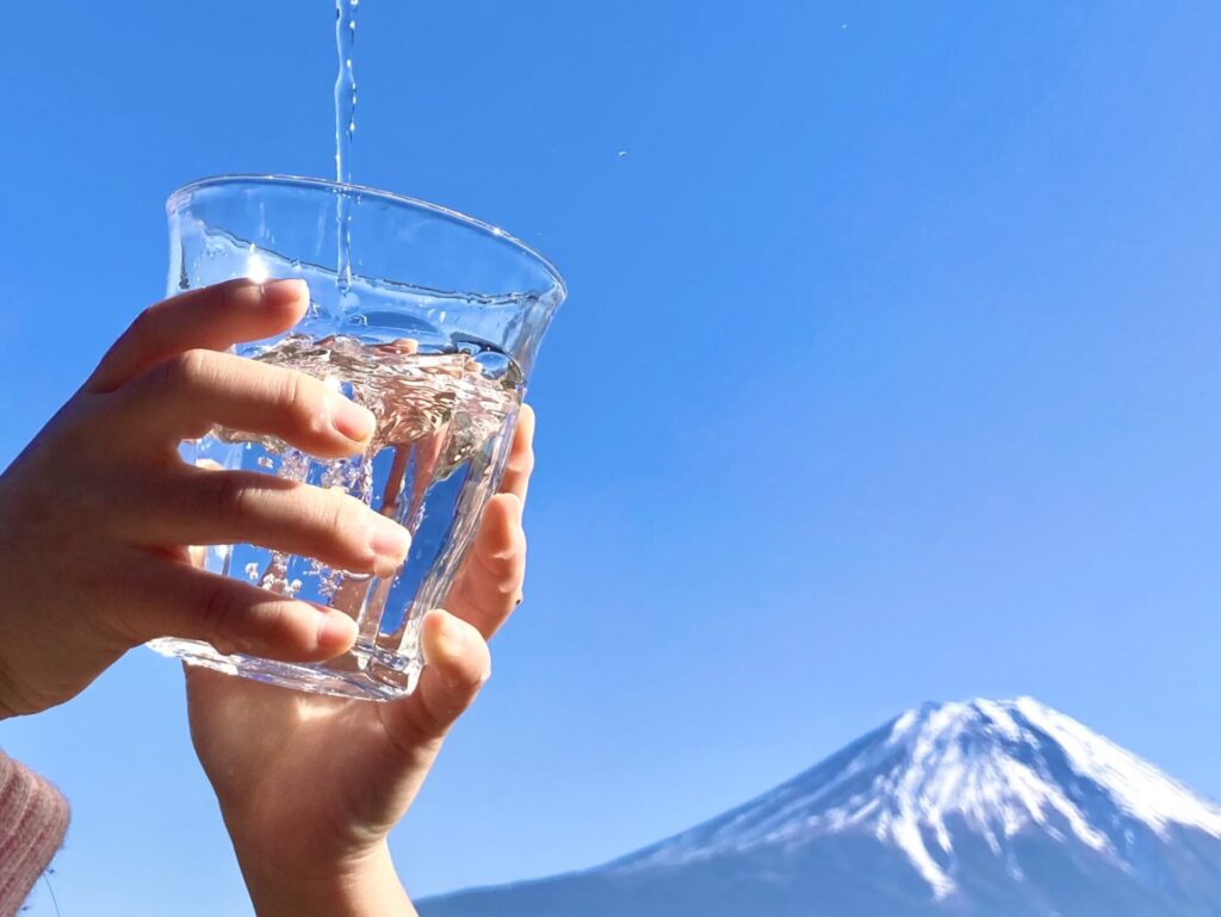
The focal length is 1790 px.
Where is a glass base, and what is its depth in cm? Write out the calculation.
Pixel: (308, 676)
Opposite edges: (147, 645), (415, 681)
Size in the image = sqrt((415 - 147)^2 + (681 - 645)^2) = 270 px
True size ≈ 5.2 cm
Distance = focal length * true size / size in the image = 1790 * 5.2 / 270 = 34.5 cm
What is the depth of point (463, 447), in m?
0.36
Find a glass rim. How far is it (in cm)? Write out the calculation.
Pixel: (366, 191)
Opposite edges: (180, 187), (561, 274)
Size in the image = sqrt((561 - 180)^2 + (274 - 187)^2) = 391 px
True size ≈ 7.3 cm
Distance = focal length * true size / size in the image = 1790 * 7.3 / 391 = 33.4 cm
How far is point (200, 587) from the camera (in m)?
0.30
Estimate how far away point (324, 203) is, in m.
0.32
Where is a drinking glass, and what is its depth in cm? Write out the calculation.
Pixel: (385, 355)
Opposite edges: (366, 191), (377, 696)
Size in the image = sqrt((377 - 366)^2 + (696 - 191)^2) = 505 px
True size ≈ 9.5 cm
Distance = focal length * true size / size in the image = 1790 * 9.5 / 505 = 33.7 cm
